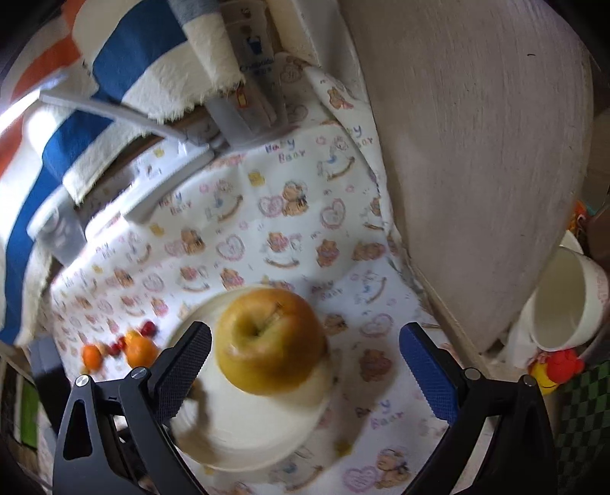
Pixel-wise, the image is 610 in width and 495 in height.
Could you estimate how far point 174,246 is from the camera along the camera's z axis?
0.832ft

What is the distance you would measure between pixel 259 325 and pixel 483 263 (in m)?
0.17

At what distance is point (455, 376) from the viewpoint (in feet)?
0.20

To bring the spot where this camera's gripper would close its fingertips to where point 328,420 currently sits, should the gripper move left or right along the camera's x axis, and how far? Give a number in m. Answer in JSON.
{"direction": "right", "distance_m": 0.019}

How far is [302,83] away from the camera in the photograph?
0.22 meters

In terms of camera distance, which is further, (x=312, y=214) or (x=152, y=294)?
(x=152, y=294)

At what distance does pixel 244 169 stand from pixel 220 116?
71 mm

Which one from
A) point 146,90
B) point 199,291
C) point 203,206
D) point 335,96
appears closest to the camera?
point 146,90

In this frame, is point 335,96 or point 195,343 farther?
point 335,96

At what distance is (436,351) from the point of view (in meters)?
0.08

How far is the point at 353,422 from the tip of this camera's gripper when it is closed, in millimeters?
114

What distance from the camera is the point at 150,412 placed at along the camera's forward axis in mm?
44

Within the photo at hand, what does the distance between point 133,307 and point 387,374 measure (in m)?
0.36

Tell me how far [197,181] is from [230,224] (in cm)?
6.4

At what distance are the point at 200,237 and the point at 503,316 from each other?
0.31 meters

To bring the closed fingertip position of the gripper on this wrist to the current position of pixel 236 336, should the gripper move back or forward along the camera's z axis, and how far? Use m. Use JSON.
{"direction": "forward", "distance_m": 0.027}

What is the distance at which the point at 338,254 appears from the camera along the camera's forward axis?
10.85 inches

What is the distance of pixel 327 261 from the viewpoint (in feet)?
0.89

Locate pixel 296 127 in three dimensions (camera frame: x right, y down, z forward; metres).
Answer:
(-0.010, -0.142, 0.229)

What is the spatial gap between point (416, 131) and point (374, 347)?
191mm

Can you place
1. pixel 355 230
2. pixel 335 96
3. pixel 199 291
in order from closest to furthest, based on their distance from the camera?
pixel 335 96
pixel 355 230
pixel 199 291

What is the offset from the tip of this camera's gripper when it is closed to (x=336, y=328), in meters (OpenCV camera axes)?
(0.032, 0.041, 0.115)

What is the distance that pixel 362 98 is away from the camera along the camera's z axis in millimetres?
196

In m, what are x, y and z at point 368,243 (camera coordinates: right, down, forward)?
(0.080, -0.017, 0.288)

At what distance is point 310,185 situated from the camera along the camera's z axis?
23.6cm

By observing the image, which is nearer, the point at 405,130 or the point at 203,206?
the point at 405,130

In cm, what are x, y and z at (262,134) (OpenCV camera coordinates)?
(-4.5, -12.8, 21.8)
